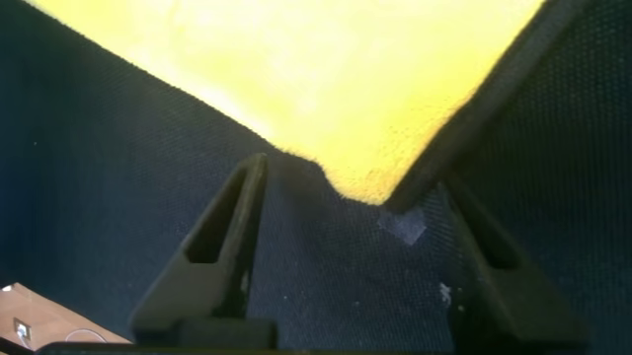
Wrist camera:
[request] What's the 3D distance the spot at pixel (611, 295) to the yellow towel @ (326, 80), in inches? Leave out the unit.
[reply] 5
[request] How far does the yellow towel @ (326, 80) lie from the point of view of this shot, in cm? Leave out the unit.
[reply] 12
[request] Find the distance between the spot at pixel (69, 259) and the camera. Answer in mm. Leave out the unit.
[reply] 199
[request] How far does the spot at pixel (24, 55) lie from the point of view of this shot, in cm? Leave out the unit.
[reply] 15
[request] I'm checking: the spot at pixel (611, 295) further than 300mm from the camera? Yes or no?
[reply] no
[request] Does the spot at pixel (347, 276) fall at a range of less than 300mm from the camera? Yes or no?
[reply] yes
